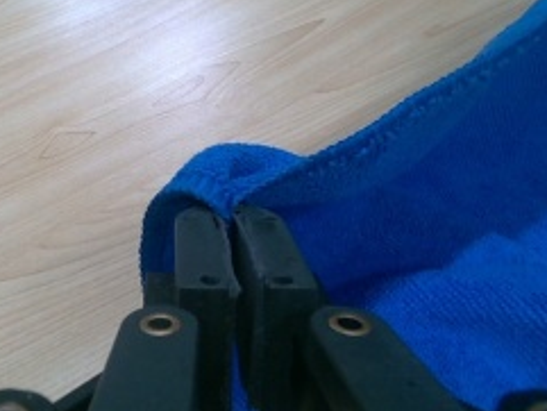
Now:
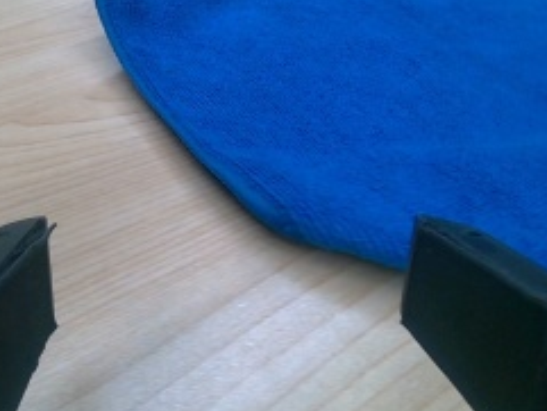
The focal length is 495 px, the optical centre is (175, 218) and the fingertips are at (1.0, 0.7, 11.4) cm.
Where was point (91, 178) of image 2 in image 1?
[40, 334]
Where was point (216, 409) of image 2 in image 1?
out of view
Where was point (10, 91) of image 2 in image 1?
out of view
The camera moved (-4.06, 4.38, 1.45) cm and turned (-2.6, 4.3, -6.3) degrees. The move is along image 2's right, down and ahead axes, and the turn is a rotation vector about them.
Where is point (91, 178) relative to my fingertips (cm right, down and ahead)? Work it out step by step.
In image 1: (40, 334)
Lens distortion: small
Corrected for the turn = (40, 334) rotated by (2.6, -4.3, 6.3) degrees = (-10, 295)
Parallax in y = 295 - 178 = 117 px
Pixels from centre = 295 - 218 = 77 px
Depth = (focal length × move down - pixels from centre × move ahead) / parallax = (495 × 4.38 - 77 × 1.45) / 117 = (2168.1 - 111.65) / 117 = 2056.45 / 117 = 17.6 cm
Right of the camera = (x - centre x) × depth / focal length = (91 - 175) × 17.6 / 495 = -3.0 cm
Down from the camera = (y - centre y) × depth / focal length = (178 - 218) × 17.6 / 495 = -1.4 cm
From the fingertips = (right, down, depth) - fingertips = (-3.0, -1.4, 17.6) - (1.0, 0.7, 11.4) = (-4.0, -2.1, 6.2) cm
Would closing now pinch that exact spot? no
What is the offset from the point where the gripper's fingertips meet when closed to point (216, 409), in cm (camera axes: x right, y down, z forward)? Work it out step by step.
In image 1: out of view, so can't triangulate
Depth by eye ≈ 13.2 cm
Right of the camera = (x - centre x) × depth / focal length = (216 - 175) × 13.2 / 495 = 1.1 cm
Down from the camera = (y - centre y) × depth / focal length = (409 - 218) × 13.2 / 495 = 5.1 cm
From the fingertips = (right, down, depth) - fingertips = (1.1, 5.1, 13.2) - (1.0, 0.7, 11.4) = (0.1, 4.4, 1.8) cm
Would closing now pinch that exact spot? no
